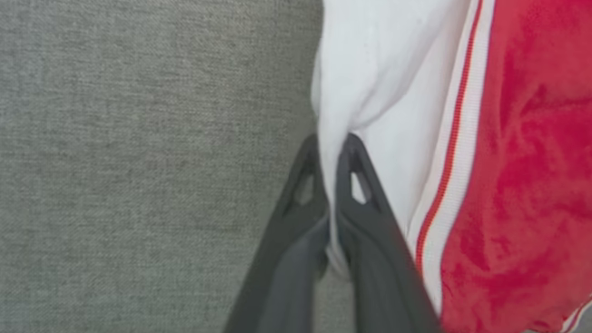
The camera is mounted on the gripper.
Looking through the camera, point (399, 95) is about 5.6 in away.
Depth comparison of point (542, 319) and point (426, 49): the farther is point (542, 319).
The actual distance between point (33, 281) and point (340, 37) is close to 4.7 in.
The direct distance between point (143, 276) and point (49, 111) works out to 2.4 in.
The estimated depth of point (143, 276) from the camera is 5.9 in.
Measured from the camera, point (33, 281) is 5.6 in away.
